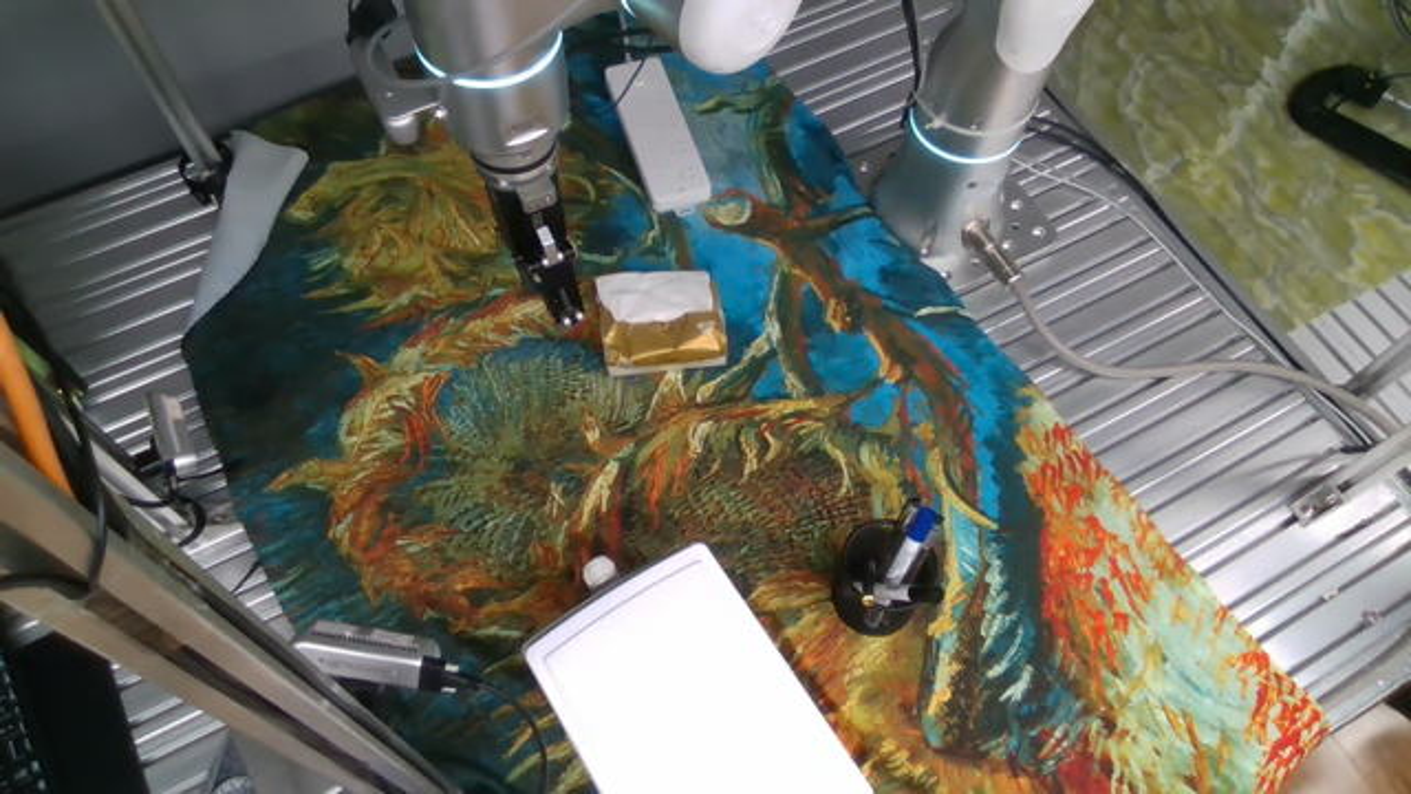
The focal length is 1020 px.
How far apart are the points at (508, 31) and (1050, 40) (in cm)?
54.5
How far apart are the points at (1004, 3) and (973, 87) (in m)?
0.112
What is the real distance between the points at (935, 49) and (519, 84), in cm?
49.9
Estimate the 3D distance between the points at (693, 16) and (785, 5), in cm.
6.7
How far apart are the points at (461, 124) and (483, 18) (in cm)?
10.4
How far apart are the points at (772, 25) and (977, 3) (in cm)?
35.9
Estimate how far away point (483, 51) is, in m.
0.652
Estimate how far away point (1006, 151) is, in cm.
107.8
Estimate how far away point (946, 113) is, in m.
1.037
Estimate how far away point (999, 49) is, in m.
0.942
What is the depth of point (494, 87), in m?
0.682
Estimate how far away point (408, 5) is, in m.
0.640
